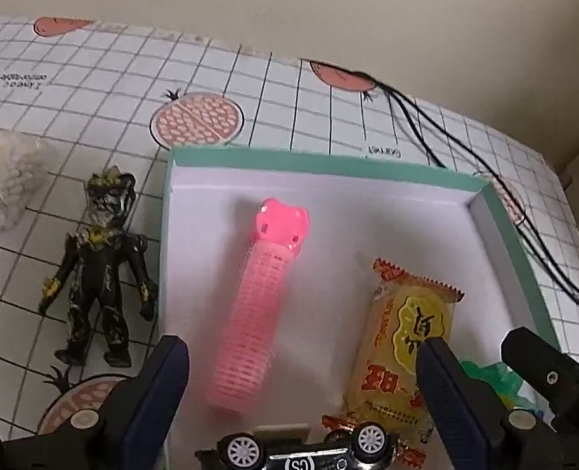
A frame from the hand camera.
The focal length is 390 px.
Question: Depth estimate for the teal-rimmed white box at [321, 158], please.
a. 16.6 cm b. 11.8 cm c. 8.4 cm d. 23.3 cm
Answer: d

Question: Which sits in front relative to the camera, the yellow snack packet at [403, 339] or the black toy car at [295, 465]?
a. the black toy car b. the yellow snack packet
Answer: a

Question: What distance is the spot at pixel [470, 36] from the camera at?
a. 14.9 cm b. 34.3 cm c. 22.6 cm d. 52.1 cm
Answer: b

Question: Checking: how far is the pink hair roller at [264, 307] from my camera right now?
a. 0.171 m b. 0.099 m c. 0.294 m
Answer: a

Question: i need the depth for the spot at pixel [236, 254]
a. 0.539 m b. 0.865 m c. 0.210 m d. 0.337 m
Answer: c

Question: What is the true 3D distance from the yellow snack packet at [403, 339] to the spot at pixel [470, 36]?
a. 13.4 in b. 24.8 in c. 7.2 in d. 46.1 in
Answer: a

